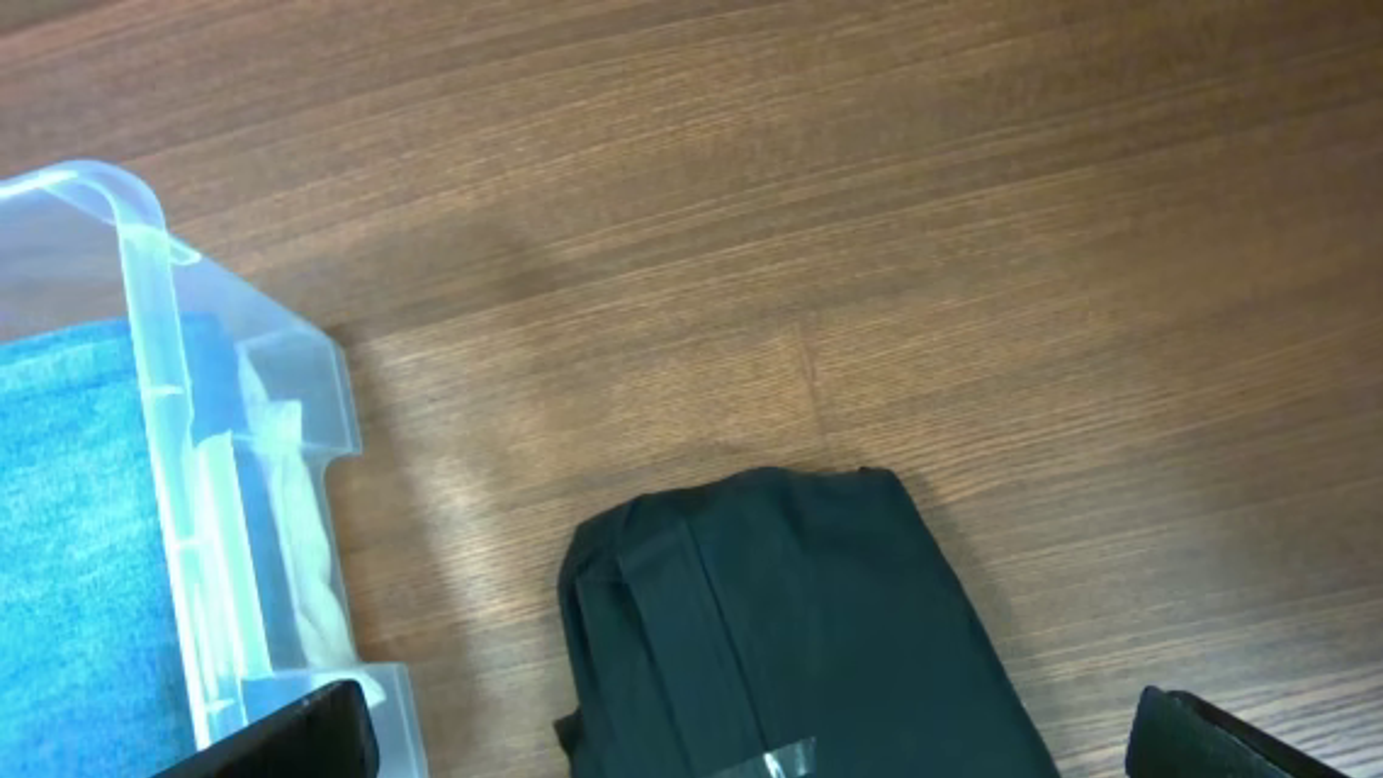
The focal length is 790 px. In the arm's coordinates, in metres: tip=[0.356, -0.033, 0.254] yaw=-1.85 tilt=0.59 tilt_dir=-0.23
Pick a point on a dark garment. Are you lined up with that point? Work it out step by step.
Dark garment: pixel (769, 618)
Where the gripper would land: (792, 610)
Offset right in the picture ≈ -0.009 m
Offset up in the picture ≈ -0.004 m
Picture right, in the arm's axes = (cos(yaw), sin(yaw)) = (cos(-1.85), sin(-1.85)) = (-0.276, -0.961)
Picture up, in the arm's axes = (-sin(yaw), cos(yaw)) = (0.961, -0.276)
Move = offset right * picture right + offset up * picture up = -0.009 * (-0.276, -0.961) + (-0.004) * (0.961, -0.276) = (-0.001, 0.010) m
Target = tip + move = (0.356, -0.033) + (-0.001, 0.010) = (0.355, -0.023) m
Distance to move = sqrt((-0.001)^2 + 0.010^2) = 0.010 m
Lined up (within 0.02 m)? 0.010 < 0.02, so yes
